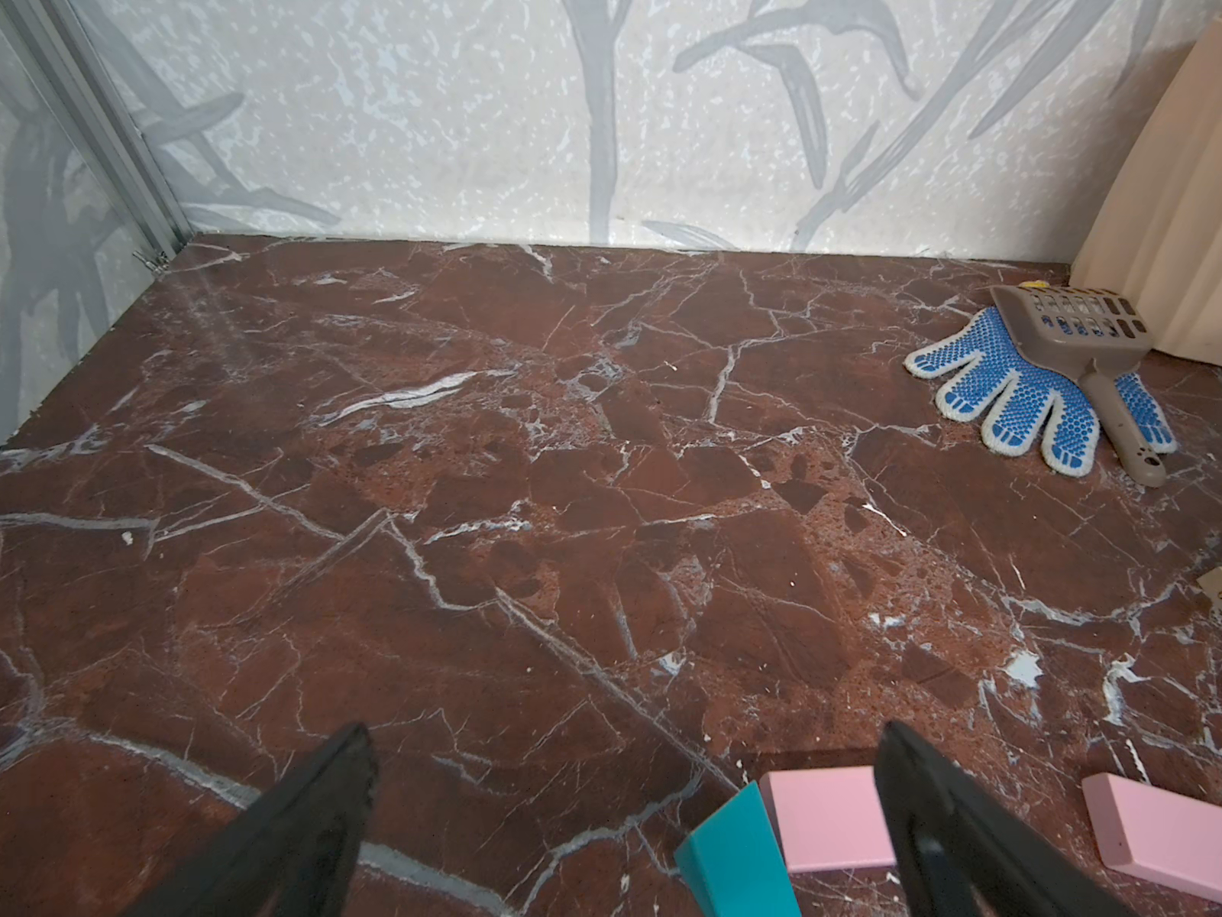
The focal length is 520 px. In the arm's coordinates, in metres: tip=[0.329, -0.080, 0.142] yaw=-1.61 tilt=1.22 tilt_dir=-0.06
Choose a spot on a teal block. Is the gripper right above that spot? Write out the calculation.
Teal block: at (739, 862)
Going straight down, the gripper lands at: (598, 864)
Error right in the picture ≈ 0.047 m
Error up in the picture ≈ -0.003 m
Picture right, in the arm's axes = (cos(yaw), sin(yaw)) = (cos(-1.61), sin(-1.61)) = (-0.039, -0.999)
Picture up, in the arm's axes = (-sin(yaw), cos(yaw)) = (0.999, -0.039)
Move = error right * picture right + error up * picture up = 0.047 * (-0.039, -0.999) + (-0.003) * (0.999, -0.039) = (-0.005, -0.047) m
Goal = tip + move = (0.329, -0.080) + (-0.005, -0.047) = (0.324, -0.127) m
Length of the move = sqrt((-0.005)^2 + (-0.047)^2) = 0.047 m
Lined up (within 0.02 m)? 0.047 >= 0.02, so no
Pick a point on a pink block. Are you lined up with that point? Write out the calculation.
Pink block: at (827, 818)
Going straight down, the gripper lands at: (598, 864)
Error right in the picture ≈ 0.086 m
Error up in the picture ≈ 0.010 m
Picture right, in the arm's axes = (cos(yaw), sin(yaw)) = (cos(-1.61), sin(-1.61)) = (-0.039, -0.999)
Picture up, in the arm's axes = (-sin(yaw), cos(yaw)) = (0.999, -0.039)
Move = error right * picture right + error up * picture up = 0.086 * (-0.039, -0.999) + 0.010 * (0.999, -0.039) = (0.007, -0.086) m
Goal = tip + move = (0.329, -0.080) + (0.007, -0.086) = (0.336, -0.166) m
Length of the move = sqrt(0.007^2 + (-0.086)^2) = 0.086 m
Lined up (within 0.02 m)? 0.086 >= 0.02, so no
